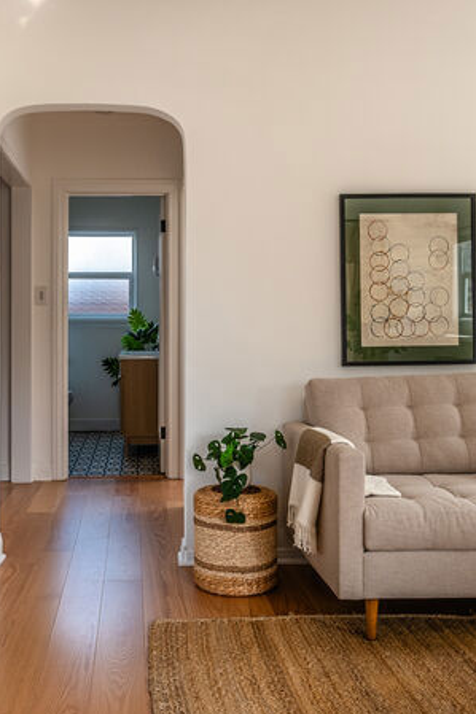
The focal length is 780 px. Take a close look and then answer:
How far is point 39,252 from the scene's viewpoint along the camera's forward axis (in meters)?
5.11

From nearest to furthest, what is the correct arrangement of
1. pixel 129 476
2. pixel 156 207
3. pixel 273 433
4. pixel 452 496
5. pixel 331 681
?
1. pixel 331 681
2. pixel 452 496
3. pixel 273 433
4. pixel 129 476
5. pixel 156 207

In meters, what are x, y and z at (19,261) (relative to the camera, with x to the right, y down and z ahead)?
(-1.45, -0.64, 5.06)

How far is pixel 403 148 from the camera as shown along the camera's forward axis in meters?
3.62

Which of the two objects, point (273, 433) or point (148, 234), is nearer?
point (273, 433)

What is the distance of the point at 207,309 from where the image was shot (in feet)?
11.6

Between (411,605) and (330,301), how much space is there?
1.33 m

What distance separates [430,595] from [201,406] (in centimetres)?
130

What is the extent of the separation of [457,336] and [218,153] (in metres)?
1.39

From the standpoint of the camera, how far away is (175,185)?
17.2 feet

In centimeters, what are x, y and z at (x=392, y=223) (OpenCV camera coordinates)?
(71, -62, 359)

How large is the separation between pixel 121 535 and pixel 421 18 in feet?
9.39

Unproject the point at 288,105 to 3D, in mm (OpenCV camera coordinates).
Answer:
(234, -1158, 3535)

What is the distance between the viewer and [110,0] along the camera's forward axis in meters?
3.27

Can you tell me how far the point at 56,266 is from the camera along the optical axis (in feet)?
16.8

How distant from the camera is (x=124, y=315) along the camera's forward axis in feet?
26.0

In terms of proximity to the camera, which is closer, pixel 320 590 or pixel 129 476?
pixel 320 590

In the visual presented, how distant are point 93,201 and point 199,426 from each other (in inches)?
191

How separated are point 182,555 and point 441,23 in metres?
2.69

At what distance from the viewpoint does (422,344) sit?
11.9ft

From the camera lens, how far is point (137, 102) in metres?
3.44

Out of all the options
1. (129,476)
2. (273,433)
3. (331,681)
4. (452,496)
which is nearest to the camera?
(331,681)
